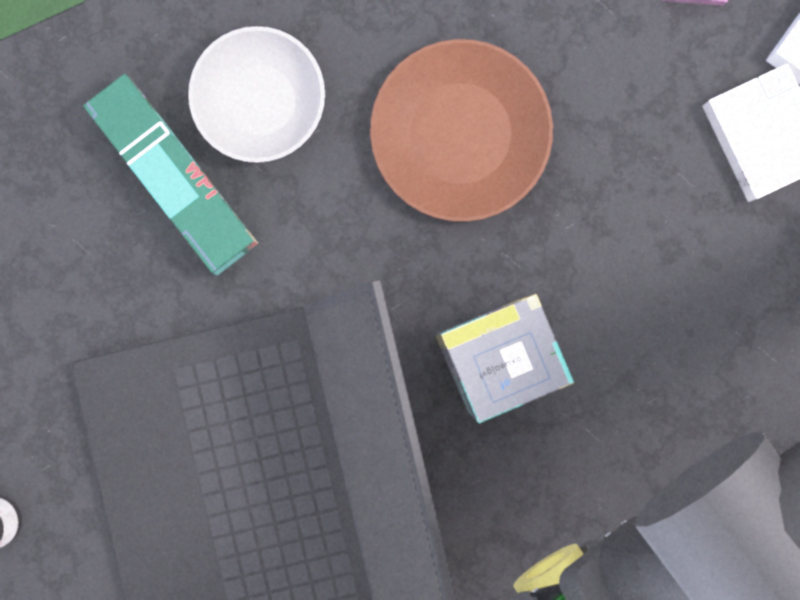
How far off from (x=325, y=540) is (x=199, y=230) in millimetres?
290

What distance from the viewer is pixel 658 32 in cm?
127.3

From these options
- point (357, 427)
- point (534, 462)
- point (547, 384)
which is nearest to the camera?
point (547, 384)

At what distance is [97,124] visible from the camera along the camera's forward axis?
4.047 feet

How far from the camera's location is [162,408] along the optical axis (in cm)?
125.3

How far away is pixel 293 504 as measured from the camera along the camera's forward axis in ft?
4.10

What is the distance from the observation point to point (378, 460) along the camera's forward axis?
3.762ft

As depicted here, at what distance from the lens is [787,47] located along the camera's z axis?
48.58 inches

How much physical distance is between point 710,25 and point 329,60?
0.34 m

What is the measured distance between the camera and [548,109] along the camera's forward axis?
1247 millimetres

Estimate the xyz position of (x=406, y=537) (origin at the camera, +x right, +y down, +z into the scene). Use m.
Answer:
(0.005, 0.186, 1.122)

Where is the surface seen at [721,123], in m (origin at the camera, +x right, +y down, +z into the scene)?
(0.278, -0.152, 1.240)

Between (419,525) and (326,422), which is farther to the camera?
(326,422)

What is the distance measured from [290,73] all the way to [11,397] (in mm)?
377

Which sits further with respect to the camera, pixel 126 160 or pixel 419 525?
pixel 126 160

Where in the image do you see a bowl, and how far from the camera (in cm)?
(256, 94), 126.8 cm

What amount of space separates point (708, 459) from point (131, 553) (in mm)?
620

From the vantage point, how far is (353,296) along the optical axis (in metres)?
1.12
